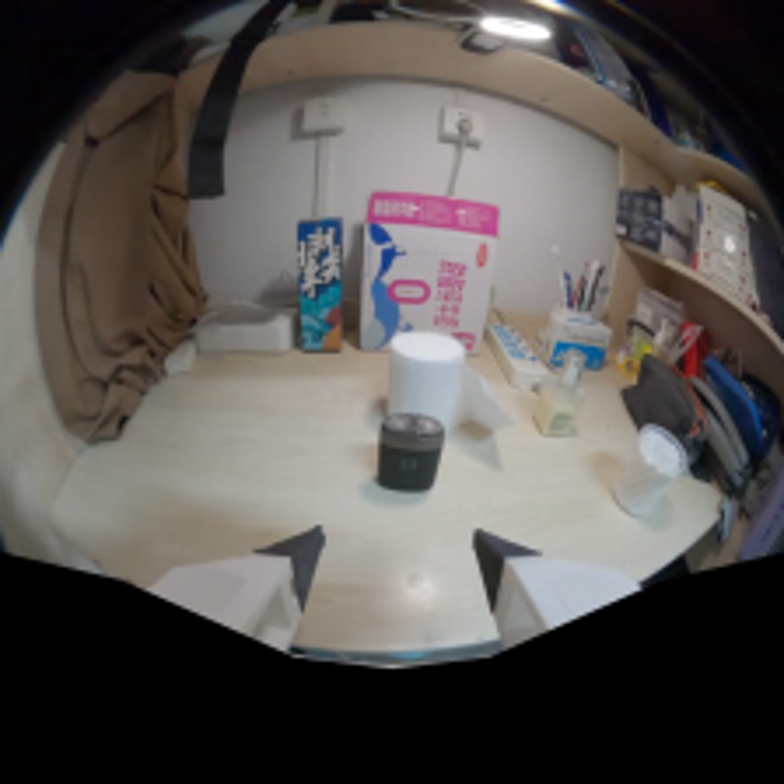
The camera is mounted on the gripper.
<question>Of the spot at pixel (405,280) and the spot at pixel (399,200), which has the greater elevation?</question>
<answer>The spot at pixel (399,200)</answer>
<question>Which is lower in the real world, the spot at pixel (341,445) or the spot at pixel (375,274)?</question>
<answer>The spot at pixel (341,445)</answer>
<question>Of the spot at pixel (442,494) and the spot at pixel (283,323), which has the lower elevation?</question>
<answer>The spot at pixel (442,494)</answer>
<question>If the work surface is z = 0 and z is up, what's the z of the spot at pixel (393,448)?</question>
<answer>0.059 m</answer>
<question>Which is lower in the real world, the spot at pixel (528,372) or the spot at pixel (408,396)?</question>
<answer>The spot at pixel (528,372)</answer>
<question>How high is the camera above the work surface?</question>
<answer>0.241 m</answer>
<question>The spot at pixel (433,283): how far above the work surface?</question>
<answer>0.134 m</answer>
